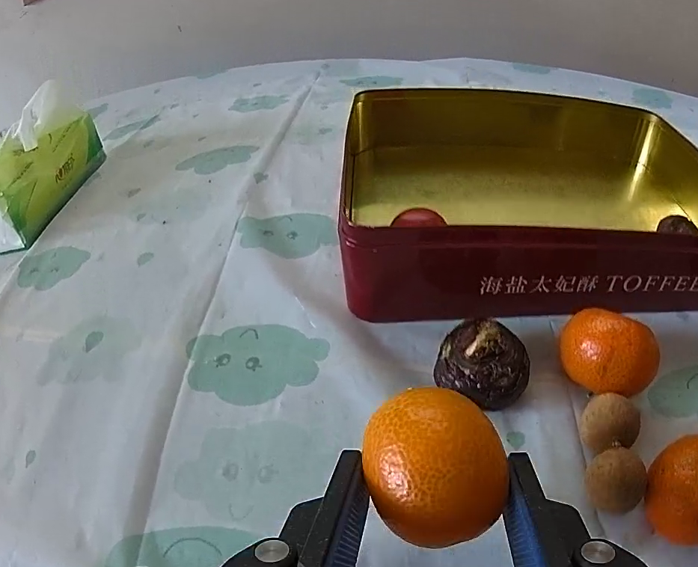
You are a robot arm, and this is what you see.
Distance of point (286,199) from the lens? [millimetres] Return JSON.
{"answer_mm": 298}
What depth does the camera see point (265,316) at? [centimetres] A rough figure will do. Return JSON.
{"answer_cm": 22}
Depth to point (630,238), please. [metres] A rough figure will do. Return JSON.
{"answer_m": 0.17}
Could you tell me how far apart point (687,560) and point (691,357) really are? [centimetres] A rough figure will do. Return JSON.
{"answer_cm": 10}
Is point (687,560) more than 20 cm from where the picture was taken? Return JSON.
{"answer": false}
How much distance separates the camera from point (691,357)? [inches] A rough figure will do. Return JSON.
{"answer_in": 7}
